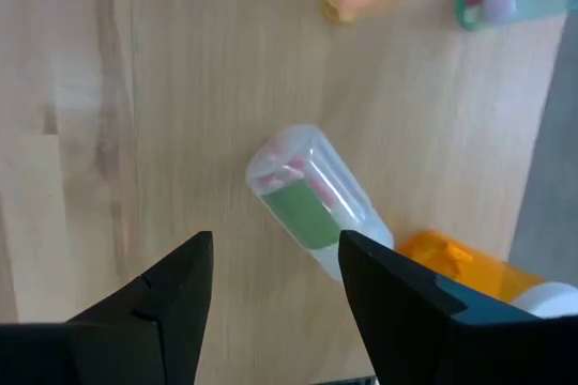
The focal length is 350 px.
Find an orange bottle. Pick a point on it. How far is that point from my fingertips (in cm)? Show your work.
Where the fingertips would meet: at (285, 248), depth ≈ 10.9 cm
Orange bottle: at (438, 251), depth ≈ 16.9 cm
Forward = object depth - fingertip depth = 16.9 - 10.9 = 6.0 cm
Right of the fingertips ≈ 8.1 cm
Down from the fingertips ≈ 1.2 cm
Total distance = √(forward² + right² + down²) = √(6.0² + 8.1² + 1.2²) = 10.2 cm
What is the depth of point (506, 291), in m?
0.13
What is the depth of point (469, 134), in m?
0.17
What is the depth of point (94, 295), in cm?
30.1
